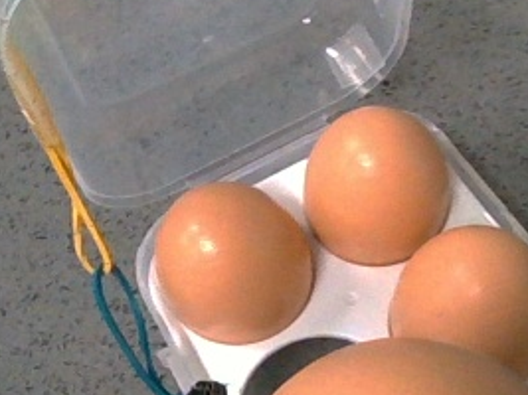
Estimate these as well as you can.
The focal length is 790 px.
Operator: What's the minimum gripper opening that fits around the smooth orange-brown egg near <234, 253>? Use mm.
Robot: 44 mm
